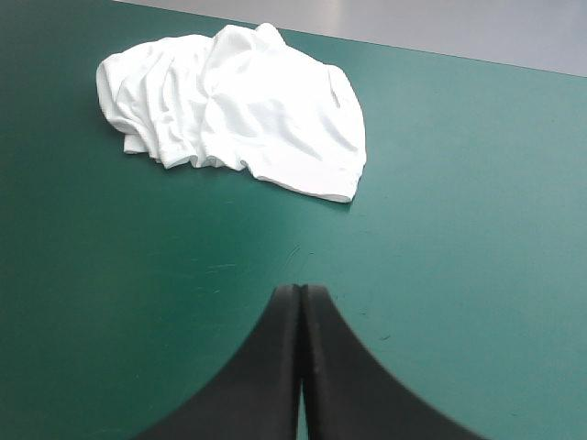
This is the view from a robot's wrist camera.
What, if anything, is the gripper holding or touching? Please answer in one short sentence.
The gripper does not appear to be holding anything.
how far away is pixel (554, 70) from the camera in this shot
696 mm
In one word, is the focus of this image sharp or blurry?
Sharp
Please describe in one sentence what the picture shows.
A crumpled white piece of fabric lies near the far edge of a dark green surface, with a dark, narrow object extending upward from the bottom of the view.
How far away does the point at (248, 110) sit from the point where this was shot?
516 mm
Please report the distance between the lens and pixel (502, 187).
460 mm
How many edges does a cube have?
Twelve edges
